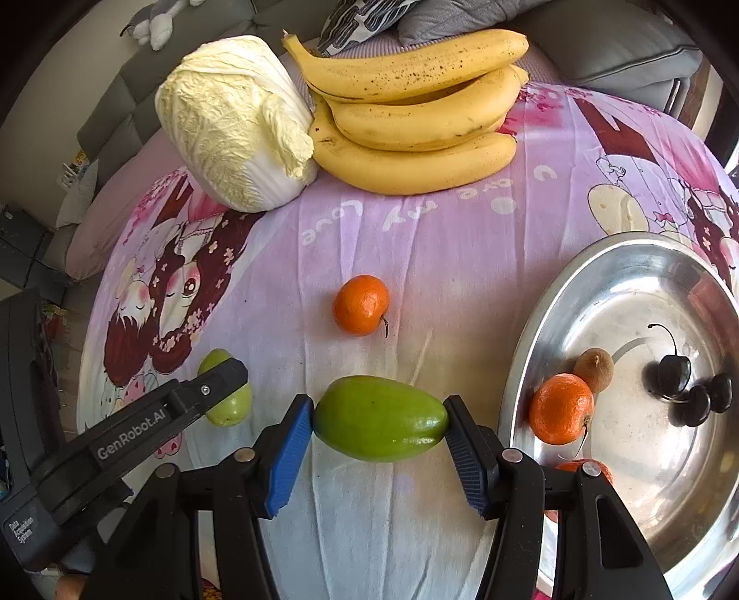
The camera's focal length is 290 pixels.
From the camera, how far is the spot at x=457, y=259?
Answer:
6.8 inches or so.
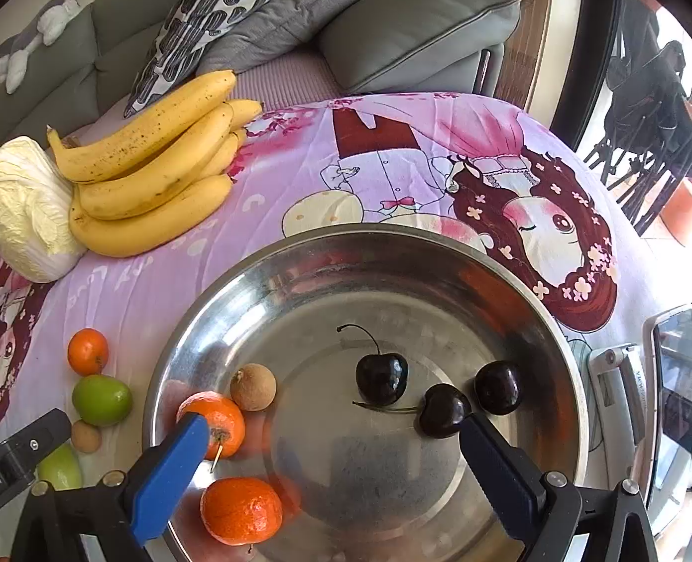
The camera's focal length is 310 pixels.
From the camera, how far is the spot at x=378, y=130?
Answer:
11.5 inches or so.
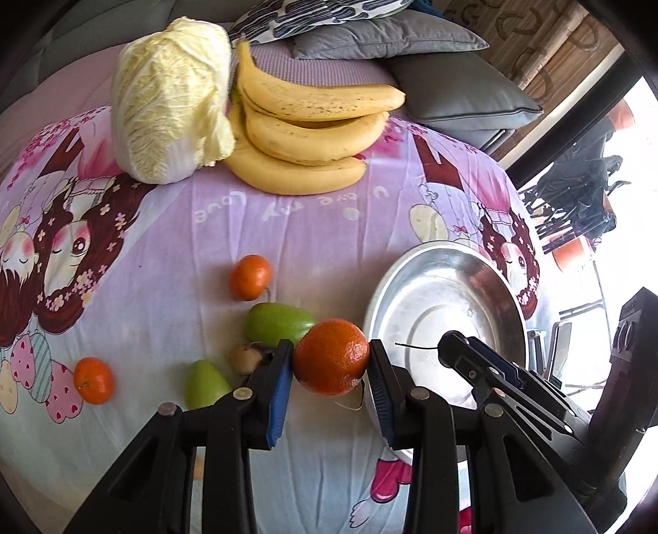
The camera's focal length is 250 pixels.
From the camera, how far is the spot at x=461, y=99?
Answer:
13.0 inches or so.
